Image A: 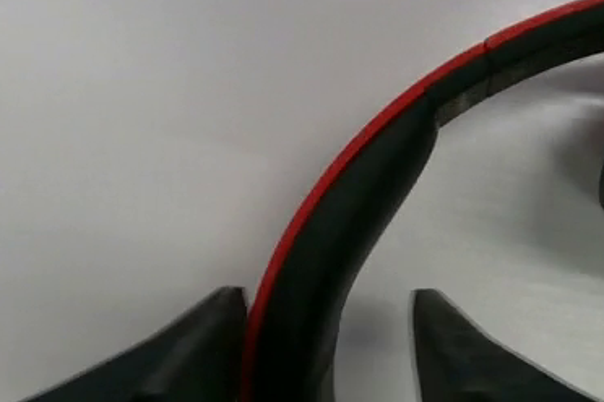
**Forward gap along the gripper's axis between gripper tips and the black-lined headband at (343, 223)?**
1.0 cm

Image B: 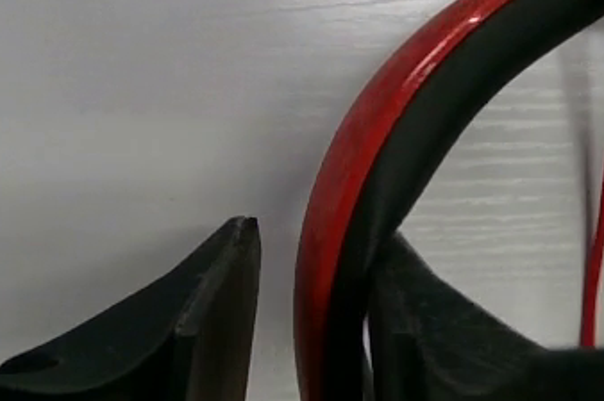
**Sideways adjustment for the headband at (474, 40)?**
3.2 cm to the right

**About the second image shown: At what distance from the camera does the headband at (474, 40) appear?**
13.1 cm

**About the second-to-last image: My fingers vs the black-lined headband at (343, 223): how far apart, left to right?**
0.4 cm to the right

